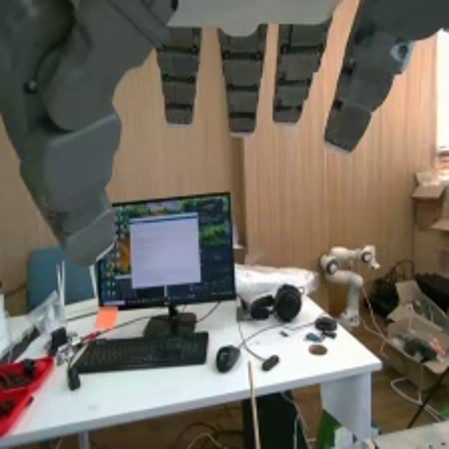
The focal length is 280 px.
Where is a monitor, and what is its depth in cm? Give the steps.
Pixel: (171, 253)
Opposite edges: (99, 270), (232, 259)
Size in the image = sqrt((232 - 99)^2 + (270 - 259)^2) = 133 px
True size: about 54.7 cm
Depth = focal length * true size / size in the image = 280 * 54.7 / 133 = 115.2 cm
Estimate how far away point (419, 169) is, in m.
2.907
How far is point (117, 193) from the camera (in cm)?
253.4
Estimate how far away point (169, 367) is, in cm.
88.5
